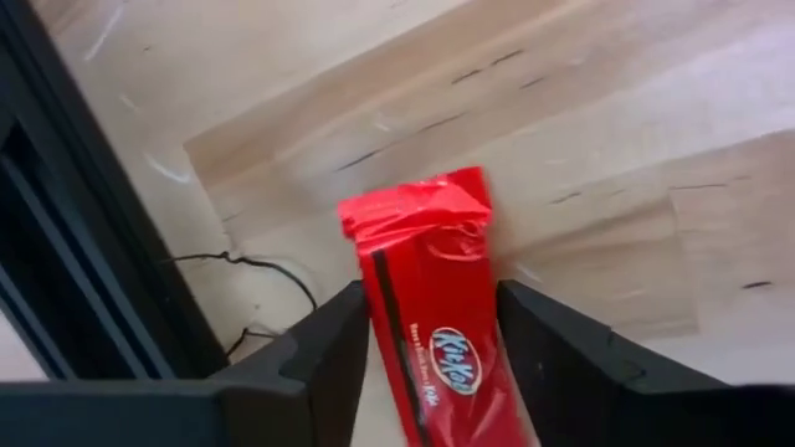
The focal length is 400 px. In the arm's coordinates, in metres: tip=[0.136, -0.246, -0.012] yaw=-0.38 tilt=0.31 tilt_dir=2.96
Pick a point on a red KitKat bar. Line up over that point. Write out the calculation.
Red KitKat bar: at (427, 298)
Where the gripper would land: (438, 297)
Error right in the image ≈ 0.002 m
Error up in the image ≈ 0.012 m
Image right, in the arm's axes = (cos(yaw), sin(yaw)) = (cos(-0.38), sin(-0.38)) = (0.929, -0.371)
Image up, in the arm's axes = (-sin(yaw), cos(yaw)) = (0.371, 0.929)
Move = error right · image right + error up · image up = 0.002 · (0.929, -0.371) + 0.012 · (0.371, 0.929) = (0.006, 0.010) m
New position = tip + move = (0.136, -0.246) + (0.006, 0.010) = (0.142, -0.236) m
Length of the move = √(0.006² + 0.010²) = 0.012 m
Lined up already (within 0.02 m)? 0.012 < 0.02, so yes
